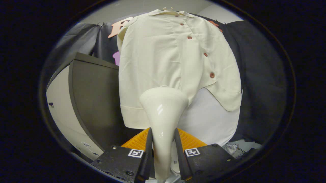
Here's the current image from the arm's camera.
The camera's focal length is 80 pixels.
> depth from camera for the point at (201,117)
Use inches. Tell me briefly.
7.7 in from the camera.
> i need the depth for the point at (139,148)
Use inches. Tell me briefly.
About 2.9 in from the camera.
> How far into the scene is the hanging shirt at (163,63), counting from the camera (inches)? Tell me briefly.
The depth is 7.6 in.
